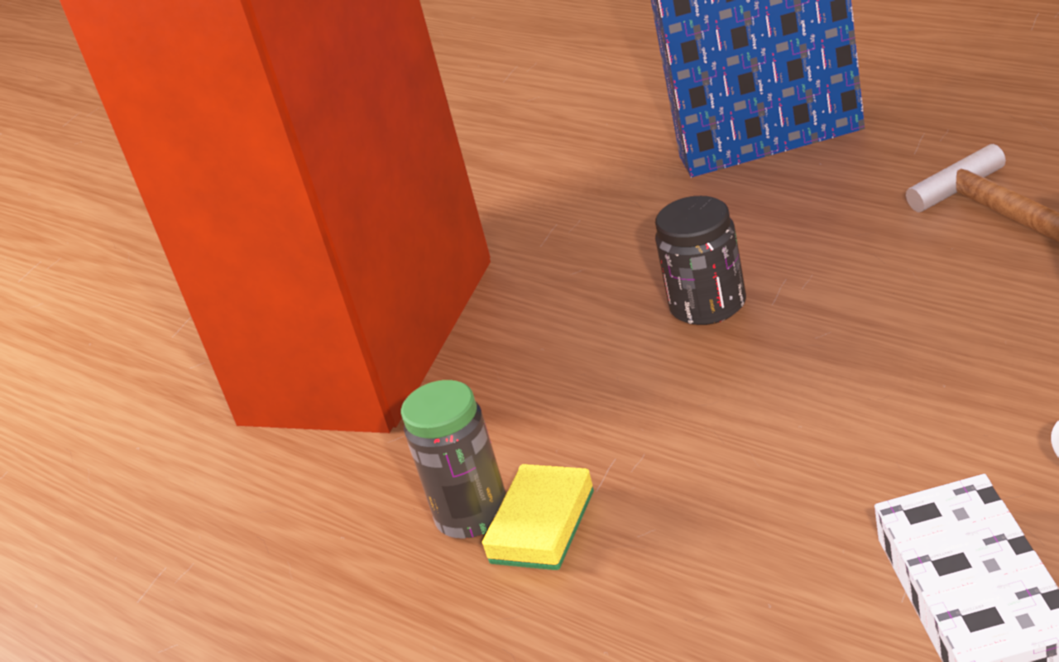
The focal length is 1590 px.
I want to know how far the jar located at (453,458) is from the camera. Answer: around 4.3 feet
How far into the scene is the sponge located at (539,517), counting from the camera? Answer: around 4.4 feet
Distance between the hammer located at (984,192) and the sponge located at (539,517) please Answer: around 1.9 feet
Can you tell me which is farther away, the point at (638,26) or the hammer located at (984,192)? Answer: the point at (638,26)
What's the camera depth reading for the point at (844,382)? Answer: around 4.7 feet
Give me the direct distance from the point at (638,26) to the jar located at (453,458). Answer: around 3.2 feet
